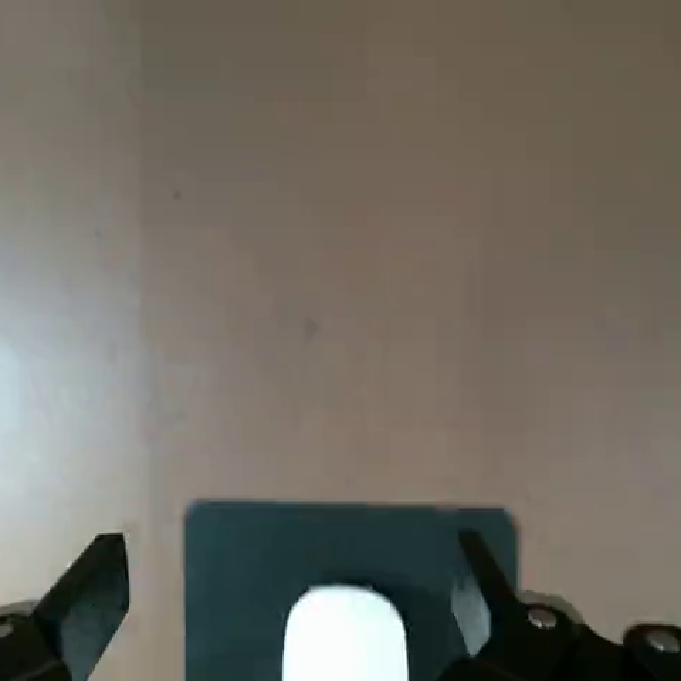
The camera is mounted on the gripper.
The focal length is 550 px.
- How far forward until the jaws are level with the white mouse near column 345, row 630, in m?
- approximately 0.084 m
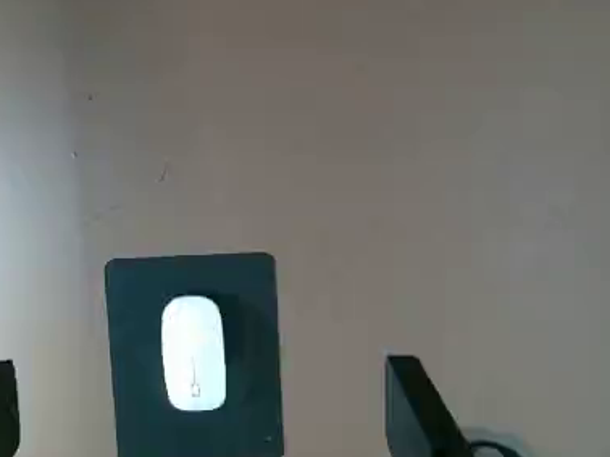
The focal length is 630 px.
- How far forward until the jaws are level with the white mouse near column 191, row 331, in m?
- approximately 0.405 m
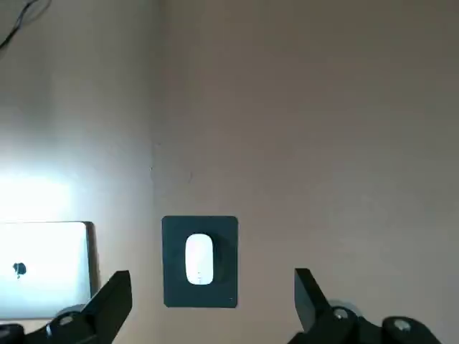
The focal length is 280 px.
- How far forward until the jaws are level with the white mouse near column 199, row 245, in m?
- approximately 0.409 m
